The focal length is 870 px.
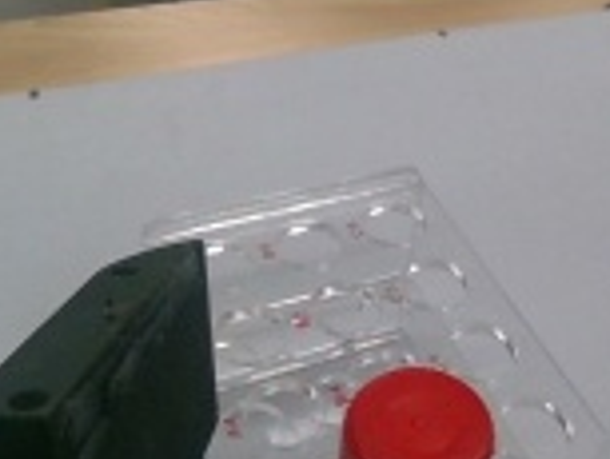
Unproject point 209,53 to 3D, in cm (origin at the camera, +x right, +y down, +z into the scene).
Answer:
(-4.7, -9.0, 46.4)

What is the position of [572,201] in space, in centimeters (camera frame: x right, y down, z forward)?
(11.2, -1.2, 35.1)

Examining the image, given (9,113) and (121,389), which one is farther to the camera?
(9,113)

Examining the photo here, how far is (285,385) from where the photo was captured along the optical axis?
194mm

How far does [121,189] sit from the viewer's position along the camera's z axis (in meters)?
0.353

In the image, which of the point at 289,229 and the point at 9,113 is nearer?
the point at 289,229

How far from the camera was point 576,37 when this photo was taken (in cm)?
45.3

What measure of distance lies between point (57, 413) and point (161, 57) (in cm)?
40.9

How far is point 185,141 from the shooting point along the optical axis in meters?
0.376

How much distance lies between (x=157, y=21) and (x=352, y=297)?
315 mm

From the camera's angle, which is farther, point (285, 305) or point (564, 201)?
point (564, 201)

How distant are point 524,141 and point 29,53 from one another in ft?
0.824

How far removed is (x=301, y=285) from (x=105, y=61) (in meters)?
0.277

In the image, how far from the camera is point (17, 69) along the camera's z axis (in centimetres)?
44.8

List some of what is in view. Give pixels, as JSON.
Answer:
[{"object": "clear rack", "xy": [380, 325]}]

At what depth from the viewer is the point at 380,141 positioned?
379mm

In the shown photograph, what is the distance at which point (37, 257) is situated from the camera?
0.323m

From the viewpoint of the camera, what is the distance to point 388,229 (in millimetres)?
232
